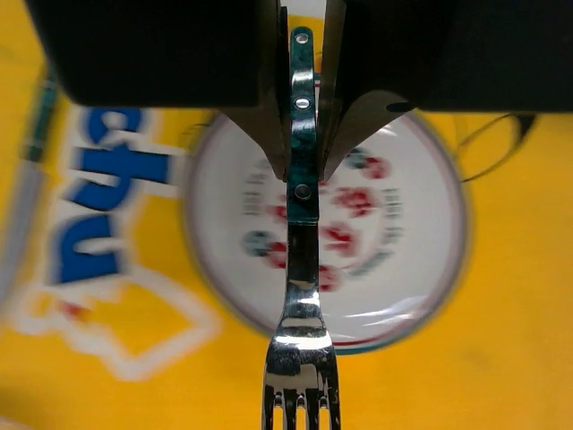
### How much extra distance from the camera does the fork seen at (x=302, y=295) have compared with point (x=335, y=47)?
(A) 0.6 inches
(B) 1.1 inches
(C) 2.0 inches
C

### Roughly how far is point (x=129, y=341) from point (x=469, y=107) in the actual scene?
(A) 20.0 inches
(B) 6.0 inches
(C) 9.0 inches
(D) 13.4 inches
C

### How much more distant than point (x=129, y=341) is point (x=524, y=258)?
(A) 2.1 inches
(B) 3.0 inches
A

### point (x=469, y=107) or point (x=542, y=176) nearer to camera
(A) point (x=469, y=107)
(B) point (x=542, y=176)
A

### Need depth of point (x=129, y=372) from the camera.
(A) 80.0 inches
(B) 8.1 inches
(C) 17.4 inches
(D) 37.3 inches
B

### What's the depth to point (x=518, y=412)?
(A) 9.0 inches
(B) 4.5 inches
A

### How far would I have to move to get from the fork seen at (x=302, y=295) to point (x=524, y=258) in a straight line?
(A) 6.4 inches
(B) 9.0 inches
B

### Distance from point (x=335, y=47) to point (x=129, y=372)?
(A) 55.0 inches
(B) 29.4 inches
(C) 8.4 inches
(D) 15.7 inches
C

